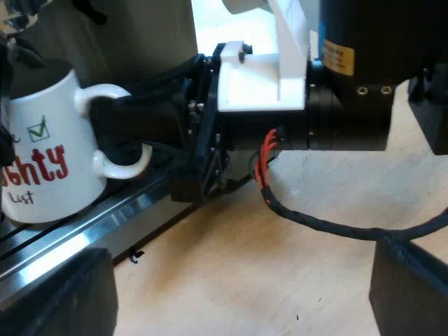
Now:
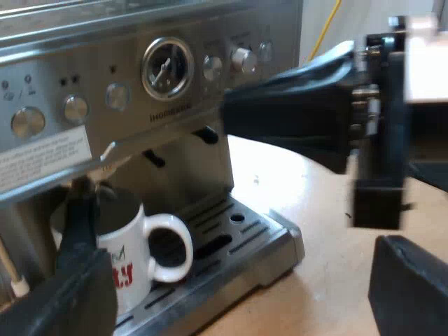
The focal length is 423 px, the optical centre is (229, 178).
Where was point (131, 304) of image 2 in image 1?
[75, 203]
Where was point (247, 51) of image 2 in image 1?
out of view
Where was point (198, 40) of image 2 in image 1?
out of view
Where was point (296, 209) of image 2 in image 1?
hidden
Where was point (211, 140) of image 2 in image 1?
out of view
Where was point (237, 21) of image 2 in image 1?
out of view
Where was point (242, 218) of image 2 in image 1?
hidden
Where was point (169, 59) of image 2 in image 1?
out of view
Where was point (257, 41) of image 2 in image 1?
out of view
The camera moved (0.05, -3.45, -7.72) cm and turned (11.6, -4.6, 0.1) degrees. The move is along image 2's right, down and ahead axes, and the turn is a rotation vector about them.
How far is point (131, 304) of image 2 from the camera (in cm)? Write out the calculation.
Same point in image 1: (75, 203)
Lens distortion: small
Corrected for the turn = (75, 203) rotated by (-11.6, 4.6, -0.1) degrees = (108, 290)
Parallax in x = 108 - 131 = -23 px
Pixels from centre = 108 - 229 = -121 px
Depth = (focal length * move right - pixels from centre * move ahead) / parallax = (423 * 0.05 - (-121) * (-7.72)) / (-23) = (21.15 - 934.12) / (-23) = -912.97 / (-23) = 39.7 cm
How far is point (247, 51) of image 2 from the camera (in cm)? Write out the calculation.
Same point in image 1: out of view, so can't triangulate
Estimated depth: about 35.1 cm
